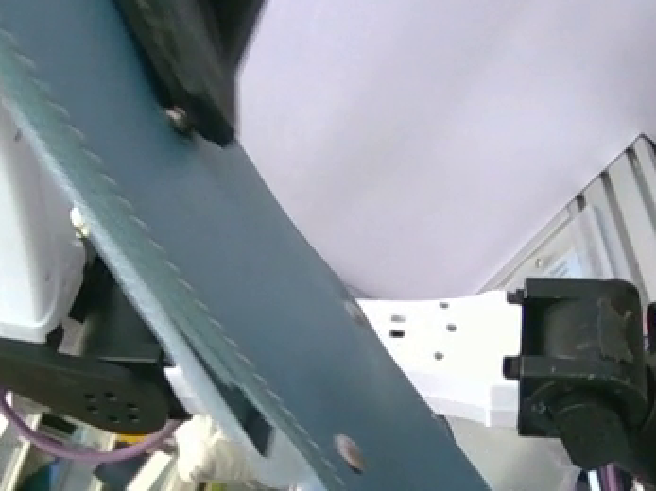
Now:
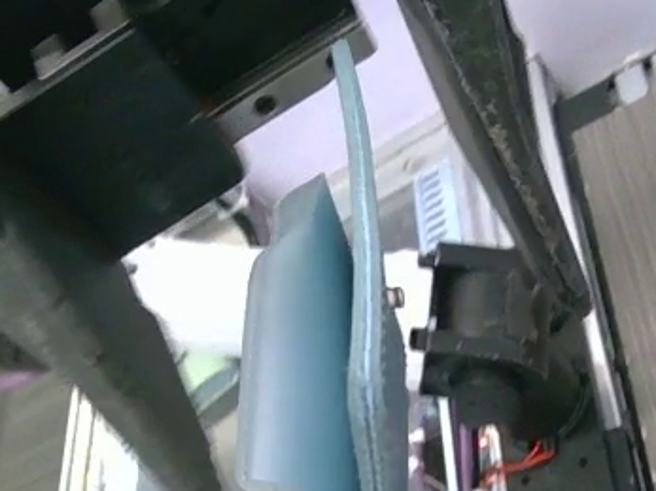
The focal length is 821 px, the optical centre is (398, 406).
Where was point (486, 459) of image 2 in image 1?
out of view
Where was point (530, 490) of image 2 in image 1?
out of view
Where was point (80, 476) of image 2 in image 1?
out of view
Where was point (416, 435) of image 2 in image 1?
out of view
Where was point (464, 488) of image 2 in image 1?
out of view
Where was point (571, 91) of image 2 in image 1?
out of view
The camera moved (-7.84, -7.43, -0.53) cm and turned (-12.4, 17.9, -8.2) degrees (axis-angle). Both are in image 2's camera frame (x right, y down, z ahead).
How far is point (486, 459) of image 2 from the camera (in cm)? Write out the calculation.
Match in image 1: out of view, so can't triangulate
Depth ≈ 55.2 cm
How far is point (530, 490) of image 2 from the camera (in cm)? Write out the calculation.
Match in image 1: out of view, so can't triangulate
Depth ≈ 51.7 cm
